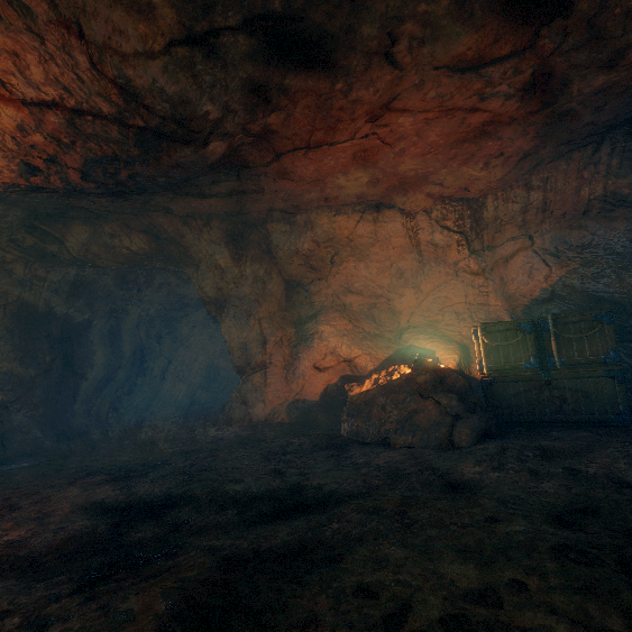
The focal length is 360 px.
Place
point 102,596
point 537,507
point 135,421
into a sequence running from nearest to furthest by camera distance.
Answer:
point 102,596 → point 537,507 → point 135,421

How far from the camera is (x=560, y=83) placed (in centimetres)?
489

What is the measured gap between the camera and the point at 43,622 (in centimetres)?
221

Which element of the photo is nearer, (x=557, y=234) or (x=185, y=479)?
(x=185, y=479)

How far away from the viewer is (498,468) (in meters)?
3.98

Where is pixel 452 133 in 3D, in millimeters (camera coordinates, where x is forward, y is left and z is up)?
(5881, -2266, 3016)

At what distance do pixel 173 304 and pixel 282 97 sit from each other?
1231 cm

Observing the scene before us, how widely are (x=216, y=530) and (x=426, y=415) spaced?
11.8ft

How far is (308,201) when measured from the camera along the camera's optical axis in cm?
842

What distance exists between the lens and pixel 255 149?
19.5ft

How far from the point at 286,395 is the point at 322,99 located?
266 inches

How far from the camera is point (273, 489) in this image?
431cm

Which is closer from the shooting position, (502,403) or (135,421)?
(502,403)

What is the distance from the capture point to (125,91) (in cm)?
401

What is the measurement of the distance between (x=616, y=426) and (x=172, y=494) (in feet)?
21.1

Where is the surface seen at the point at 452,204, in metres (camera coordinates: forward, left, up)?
(8.45, -3.26, 2.64)

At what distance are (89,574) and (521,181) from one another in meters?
9.44

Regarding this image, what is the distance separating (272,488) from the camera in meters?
4.32

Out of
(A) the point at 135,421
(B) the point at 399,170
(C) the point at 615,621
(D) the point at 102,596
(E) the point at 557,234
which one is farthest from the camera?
(A) the point at 135,421

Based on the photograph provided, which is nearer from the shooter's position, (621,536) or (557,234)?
(621,536)

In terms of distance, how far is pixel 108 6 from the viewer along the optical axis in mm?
3412

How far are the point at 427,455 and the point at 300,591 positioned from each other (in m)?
3.23

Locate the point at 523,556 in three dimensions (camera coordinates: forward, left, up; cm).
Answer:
(228, -136, -157)
